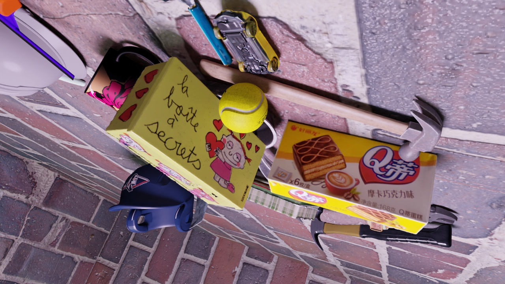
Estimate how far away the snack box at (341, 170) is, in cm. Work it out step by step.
Edges: (273, 160), (431, 198)
True size parallel to the image plane ≈ 25.1 cm
Size in pixels = √((431 - 273)² + (198 - 160)²) = 163 px
Focal length ≈ 360 px
Distance from the camera = focal length × true size / size in pixels = 360 × 25.1 / 163 = 55.4 cm
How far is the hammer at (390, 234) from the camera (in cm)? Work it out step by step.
Edges: (310, 228), (451, 226)
True size parallel to the image plane ≈ 33.4 cm
Size in pixels = √((451 - 310)² + (228 - 226)²) = 141 px
Distance from the camera = focal length × true size / size in pixels = 360 × 33.4 / 141 = 85.3 cm
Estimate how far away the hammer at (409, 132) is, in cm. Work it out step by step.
Edges: (206, 60), (422, 152)
True size parallel to the image plane ≈ 31.6 cm
Size in pixels = √((422 - 206)² + (152 - 60)²) = 235 px
Distance from the camera = focal length × true size / size in pixels = 360 × 31.6 / 235 = 48.4 cm
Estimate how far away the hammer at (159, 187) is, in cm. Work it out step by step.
Edges: (126, 178), (195, 225)
True size parallel to the image plane ≈ 17.1 cm
Size in pixels = √((195 - 126)² + (225 - 178)²) = 83 px
Distance from the camera = focal length × true size / size in pixels = 360 × 17.1 / 83 = 74.2 cm
